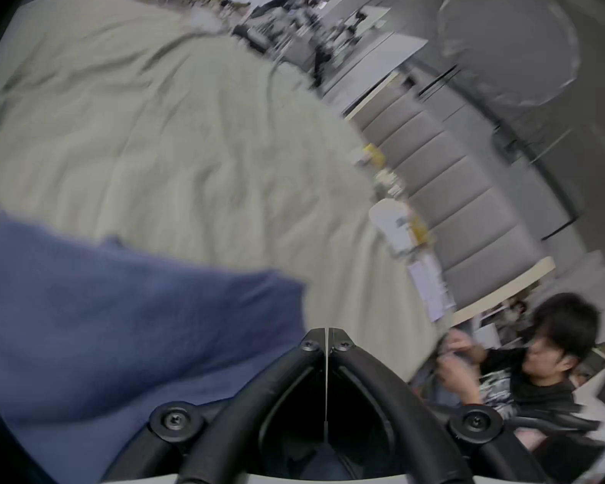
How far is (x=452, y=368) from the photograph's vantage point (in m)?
0.410

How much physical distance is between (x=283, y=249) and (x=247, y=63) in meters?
0.618

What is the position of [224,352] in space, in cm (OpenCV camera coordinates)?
(-5.5, 7.6, 13.3)

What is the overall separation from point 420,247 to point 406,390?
2.203 ft

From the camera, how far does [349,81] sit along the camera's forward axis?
2562 millimetres

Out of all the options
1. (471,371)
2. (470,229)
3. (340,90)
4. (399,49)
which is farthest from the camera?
(340,90)

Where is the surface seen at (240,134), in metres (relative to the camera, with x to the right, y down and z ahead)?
(-0.090, -0.149, 0.276)

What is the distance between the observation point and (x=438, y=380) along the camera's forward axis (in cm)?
41.9

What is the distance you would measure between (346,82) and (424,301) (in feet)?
10.921

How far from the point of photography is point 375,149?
0.927 metres

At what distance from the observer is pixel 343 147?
0.633 metres

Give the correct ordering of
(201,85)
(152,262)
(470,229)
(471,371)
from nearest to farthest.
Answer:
(152,262), (201,85), (471,371), (470,229)

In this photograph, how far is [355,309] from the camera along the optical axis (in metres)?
0.255

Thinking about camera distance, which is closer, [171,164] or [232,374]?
[232,374]

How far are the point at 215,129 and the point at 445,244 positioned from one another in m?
0.769

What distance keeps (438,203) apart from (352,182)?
43.1cm

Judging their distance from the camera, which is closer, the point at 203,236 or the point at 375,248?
the point at 203,236

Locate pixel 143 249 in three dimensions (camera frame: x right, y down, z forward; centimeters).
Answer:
(-11.0, 0.6, 12.5)

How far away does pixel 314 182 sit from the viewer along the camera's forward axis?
14.06 inches

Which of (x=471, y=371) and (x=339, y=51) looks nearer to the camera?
(x=471, y=371)

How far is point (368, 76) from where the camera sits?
7.380 feet

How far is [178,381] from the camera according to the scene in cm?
10.4

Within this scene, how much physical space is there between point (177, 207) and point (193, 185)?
0.032m
